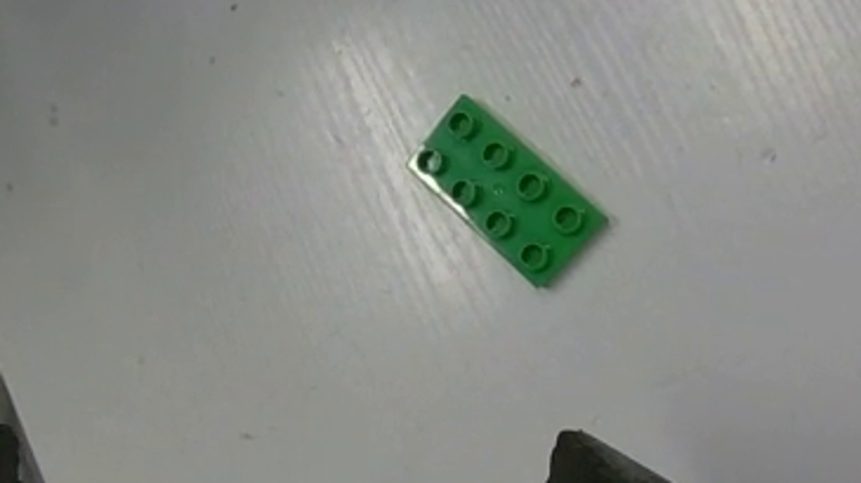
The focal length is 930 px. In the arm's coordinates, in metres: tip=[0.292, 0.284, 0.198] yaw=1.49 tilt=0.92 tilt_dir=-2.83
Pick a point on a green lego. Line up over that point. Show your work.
Green lego: pixel (475, 163)
Going straight down, the gripper lands at: (548, 363)
Offset right in the image ≈ -0.024 m
Offset up in the image ≈ 0.067 m
Image right, in the arm's axes = (cos(yaw), sin(yaw)) = (cos(1.49), sin(1.49)) = (0.081, 0.997)
Image up, in the arm's axes = (-sin(yaw), cos(yaw)) = (-0.997, 0.081)
Move = offset right * image right + offset up * image up = -0.024 * (0.081, 0.997) + 0.067 * (-0.997, 0.081) = (-0.069, -0.019) m
New position = tip + move = (0.292, 0.284) + (-0.069, -0.019) = (0.223, 0.265) m
Distance to move = sqrt((-0.069)^2 + (-0.019)^2) = 0.072 m
Lined up to begin with (within 0.02 m)? 0.072 >= 0.02, so no
